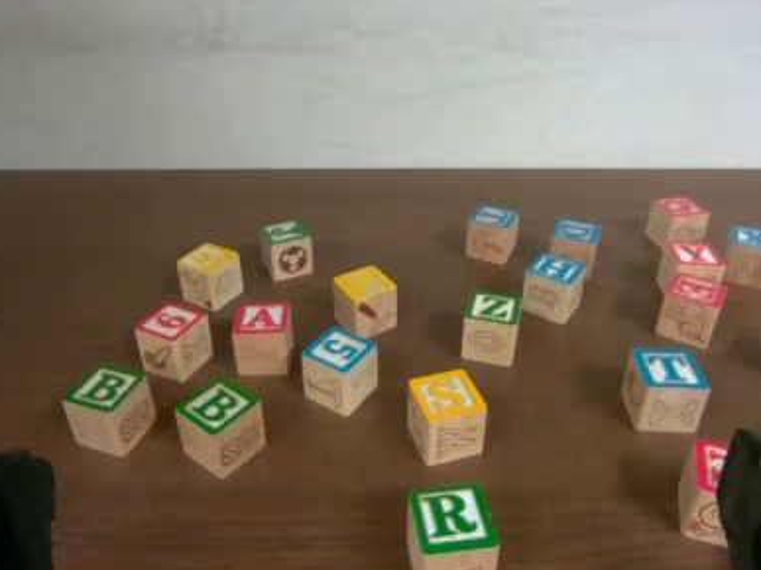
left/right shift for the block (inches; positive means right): -2.3
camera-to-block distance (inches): 14.3
